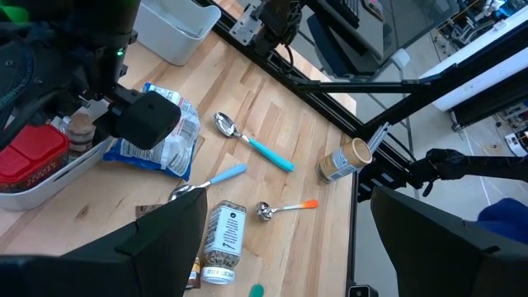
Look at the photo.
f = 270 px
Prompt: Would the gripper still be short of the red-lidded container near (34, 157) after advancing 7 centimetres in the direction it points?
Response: Yes

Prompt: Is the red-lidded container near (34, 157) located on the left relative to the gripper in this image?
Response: Yes

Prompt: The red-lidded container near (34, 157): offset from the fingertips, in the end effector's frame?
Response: 23.0 centimetres left, then 3.5 centimetres down, then 13.6 centimetres forward

